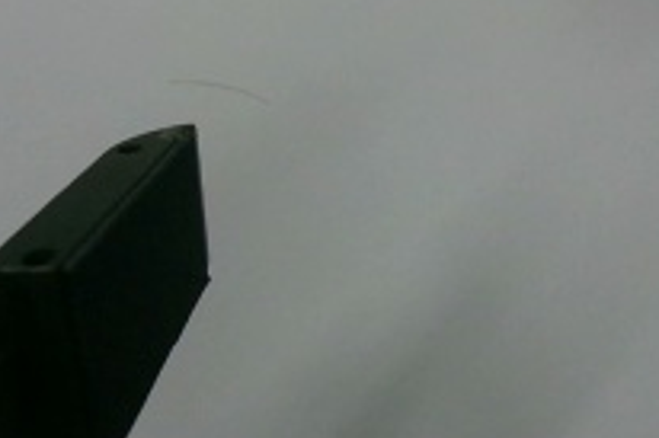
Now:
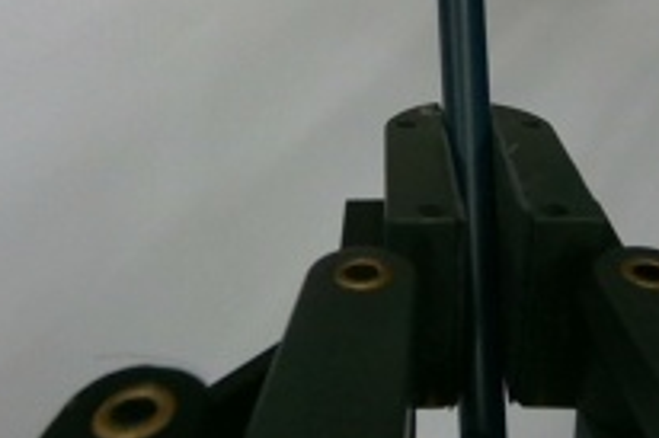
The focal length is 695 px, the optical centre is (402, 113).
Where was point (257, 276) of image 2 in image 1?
[317, 35]
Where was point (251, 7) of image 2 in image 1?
out of view
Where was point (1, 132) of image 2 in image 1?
out of view
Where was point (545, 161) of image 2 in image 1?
on the gripper
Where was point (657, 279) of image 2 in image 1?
on the gripper
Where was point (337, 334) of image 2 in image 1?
on the gripper
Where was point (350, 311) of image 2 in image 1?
on the gripper
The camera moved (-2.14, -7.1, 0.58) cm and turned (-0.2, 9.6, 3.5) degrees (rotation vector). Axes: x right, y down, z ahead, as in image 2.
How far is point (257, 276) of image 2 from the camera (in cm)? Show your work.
Match in image 1: (317, 35)
Lens distortion: small
Without the rotation = (317, 35) rotated by (0.2, -9.6, -3.5) degrees = (190, 39)
Parallax in y = 39 − 276 = -237 px
Pixels from centre = 39 − 113 = -74 px
Depth = (focal length × move down − pixels from centre × move ahead) / parallax = (695 × (-7.1) − (-74) × 0.58) / (-237) = (-4934.5 − (-42.92)) / (-237) = -4891.58 / (-237) = 20.6 cm
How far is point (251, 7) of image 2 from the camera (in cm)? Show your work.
Match in image 1: out of view, so can't triangulate
Depth ≈ 27.6 cm
